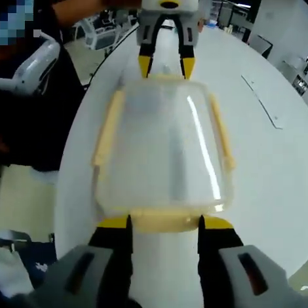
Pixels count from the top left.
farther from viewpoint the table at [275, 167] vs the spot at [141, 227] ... The table at [275, 167]
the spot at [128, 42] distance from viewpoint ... 589 mm
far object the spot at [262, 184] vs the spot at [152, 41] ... The spot at [262, 184]
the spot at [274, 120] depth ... 312 mm
